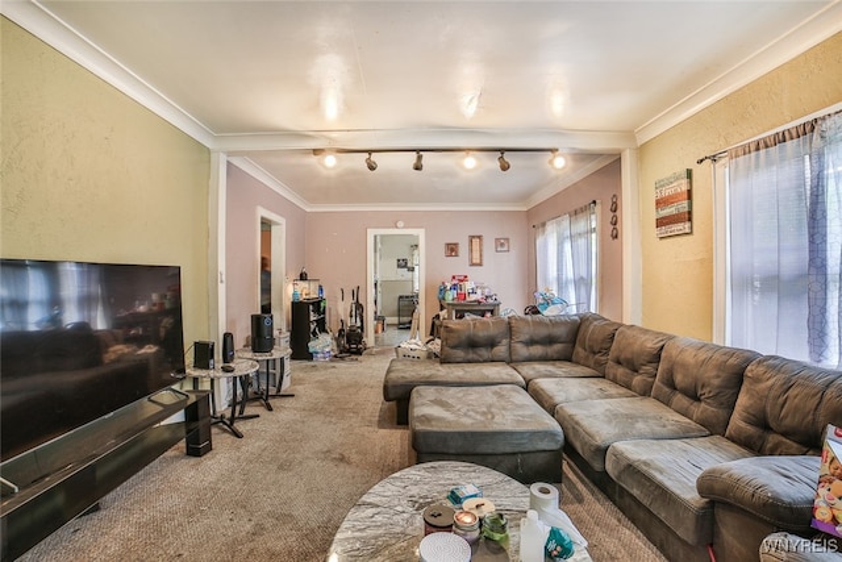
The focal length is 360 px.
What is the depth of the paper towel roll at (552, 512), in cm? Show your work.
Edges: (543, 482), (580, 547)
Actual size: about 24.9 cm
Apparent size = sqrt((580 - 543)^2 + (547 - 482)^2) = 75 px
Distance from the camera = focal length * actual size / apparent size = 360 * 24.9 / 75 = 119.5 cm
